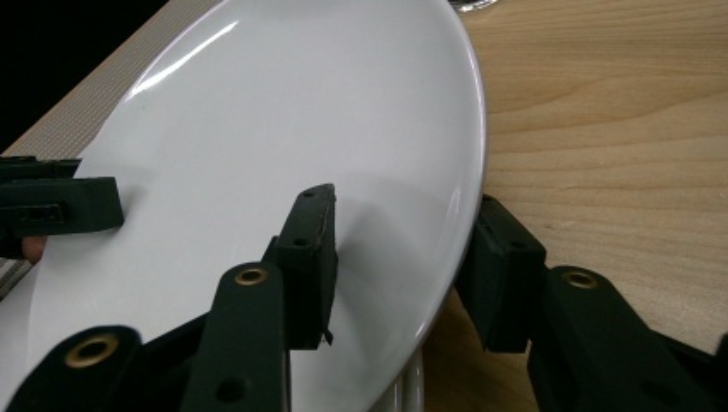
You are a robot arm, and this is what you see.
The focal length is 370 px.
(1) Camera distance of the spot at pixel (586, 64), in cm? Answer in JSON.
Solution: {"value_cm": 15.4}
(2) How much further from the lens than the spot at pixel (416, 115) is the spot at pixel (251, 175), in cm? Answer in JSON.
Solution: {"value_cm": 4.7}
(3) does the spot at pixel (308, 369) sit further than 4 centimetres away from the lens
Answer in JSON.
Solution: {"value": true}
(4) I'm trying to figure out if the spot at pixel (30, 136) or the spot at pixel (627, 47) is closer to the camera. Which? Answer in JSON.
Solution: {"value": "spot at pixel (627, 47)"}
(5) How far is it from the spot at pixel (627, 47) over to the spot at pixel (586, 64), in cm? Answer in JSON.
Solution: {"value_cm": 1.6}
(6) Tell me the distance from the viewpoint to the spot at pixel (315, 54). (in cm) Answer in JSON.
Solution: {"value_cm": 14.7}
